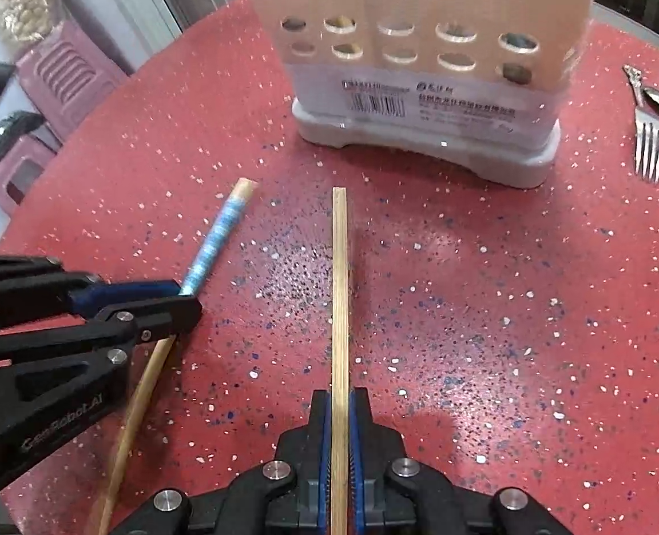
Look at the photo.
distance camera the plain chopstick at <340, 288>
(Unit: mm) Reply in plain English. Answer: The estimated depth of the plain chopstick at <340, 288> from the camera is 140 millimetres.
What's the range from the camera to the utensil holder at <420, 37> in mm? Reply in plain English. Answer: The camera sees the utensil holder at <420, 37> at a depth of 118 millimetres.
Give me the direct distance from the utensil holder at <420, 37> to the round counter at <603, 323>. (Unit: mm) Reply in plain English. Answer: The distance from the utensil holder at <420, 37> to the round counter at <603, 323> is 146 millimetres.
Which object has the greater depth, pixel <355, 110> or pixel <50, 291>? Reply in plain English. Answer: Depth comparison of pixel <355, 110> and pixel <50, 291>: the farther is pixel <355, 110>.
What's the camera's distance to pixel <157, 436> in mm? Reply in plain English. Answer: Along the camera's viewing axis, pixel <157, 436> is 143 millimetres out.
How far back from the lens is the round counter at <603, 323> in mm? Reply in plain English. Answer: The camera's distance to the round counter at <603, 323> comes out to 122 millimetres.
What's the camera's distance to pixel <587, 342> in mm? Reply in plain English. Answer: In this image, the depth of pixel <587, 342> is roughly 121 millimetres.
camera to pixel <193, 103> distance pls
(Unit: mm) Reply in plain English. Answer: The distance from the camera to pixel <193, 103> is 283 millimetres.
